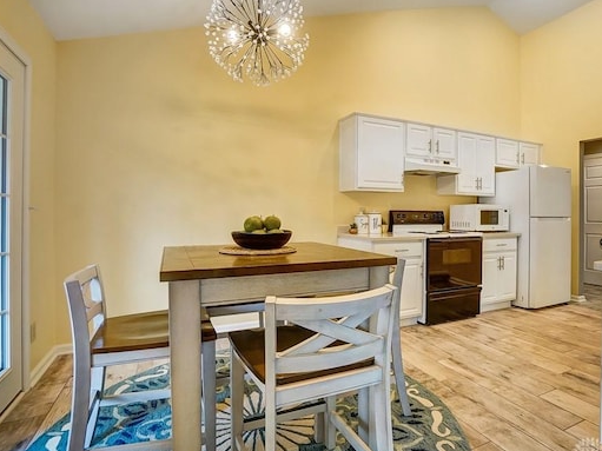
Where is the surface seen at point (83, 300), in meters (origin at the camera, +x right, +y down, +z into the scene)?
(-0.82, 0.29, 1.37)

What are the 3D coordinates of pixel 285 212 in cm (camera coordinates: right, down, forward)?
(-14, -13, 339)

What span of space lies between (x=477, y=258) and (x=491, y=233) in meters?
0.43

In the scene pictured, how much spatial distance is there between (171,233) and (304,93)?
73.7 inches

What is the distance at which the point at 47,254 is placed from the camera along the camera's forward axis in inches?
103

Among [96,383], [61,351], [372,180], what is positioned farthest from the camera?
[372,180]

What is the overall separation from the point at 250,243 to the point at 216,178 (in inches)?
62.9

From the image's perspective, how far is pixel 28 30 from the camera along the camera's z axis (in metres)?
2.22

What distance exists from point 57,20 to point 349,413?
125 inches

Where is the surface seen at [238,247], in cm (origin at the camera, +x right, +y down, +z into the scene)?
(-33, 12, 185)

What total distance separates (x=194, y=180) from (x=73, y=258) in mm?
1099

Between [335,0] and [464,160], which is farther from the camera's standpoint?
[464,160]

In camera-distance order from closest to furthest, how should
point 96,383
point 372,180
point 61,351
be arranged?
1. point 96,383
2. point 61,351
3. point 372,180

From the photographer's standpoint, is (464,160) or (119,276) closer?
(119,276)

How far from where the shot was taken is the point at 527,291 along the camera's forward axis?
380 cm

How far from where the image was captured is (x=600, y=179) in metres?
4.82

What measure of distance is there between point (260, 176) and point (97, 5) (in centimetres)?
169

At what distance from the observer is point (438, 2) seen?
3861 mm

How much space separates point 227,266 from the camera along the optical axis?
4.24ft

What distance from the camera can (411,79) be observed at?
155 inches

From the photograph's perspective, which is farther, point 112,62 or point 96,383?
point 112,62

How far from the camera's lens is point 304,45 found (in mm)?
2148

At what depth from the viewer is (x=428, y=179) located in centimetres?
407
